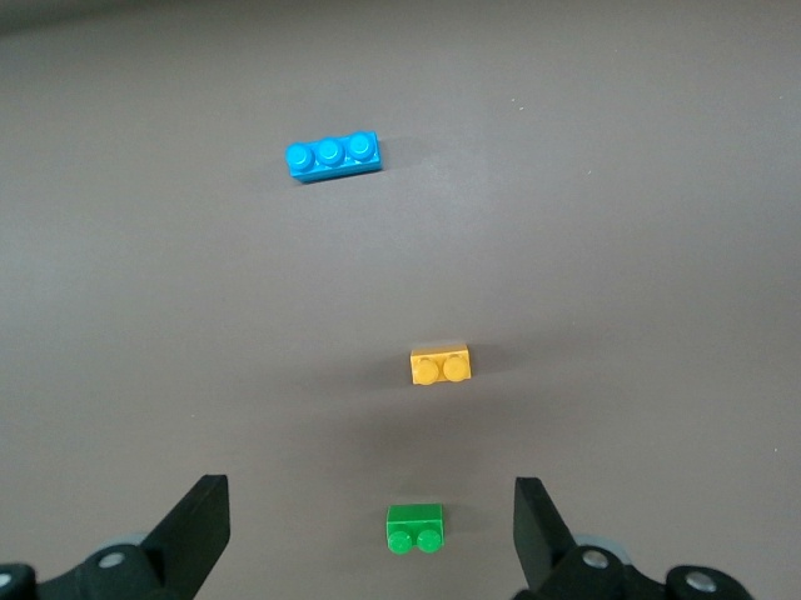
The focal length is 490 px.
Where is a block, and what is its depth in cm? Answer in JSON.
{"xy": [332, 156], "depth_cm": 49.1}
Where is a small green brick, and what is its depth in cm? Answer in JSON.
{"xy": [413, 524], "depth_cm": 53.7}
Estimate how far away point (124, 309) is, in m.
0.562
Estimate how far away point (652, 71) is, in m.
0.516
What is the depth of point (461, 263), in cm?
54.3
